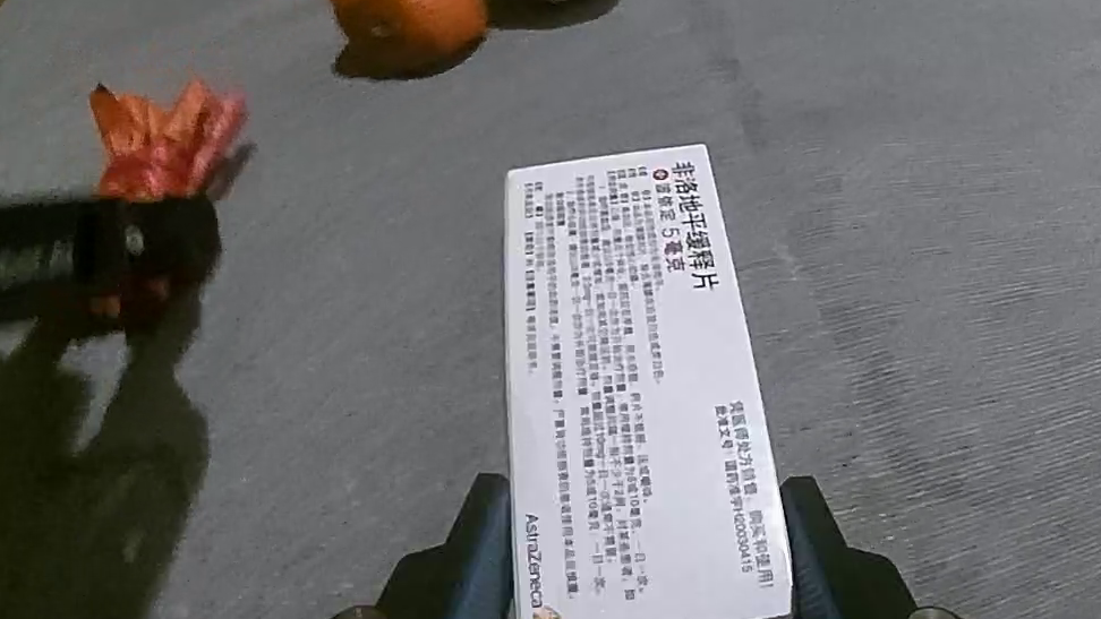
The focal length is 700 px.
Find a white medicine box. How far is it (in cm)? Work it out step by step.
Location: (636, 375)
Edge pixels: (511, 465), (768, 441)
Apparent size = √((768 − 511)² + (465 − 441)²) = 258 px
True size ≈ 4.3 cm
Distance from the camera = focal length × true size ÷ apparent size = 700 × 4.3 ÷ 258 = 11.7 cm
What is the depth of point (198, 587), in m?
0.117
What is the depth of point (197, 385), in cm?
14.2
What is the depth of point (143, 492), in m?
0.128
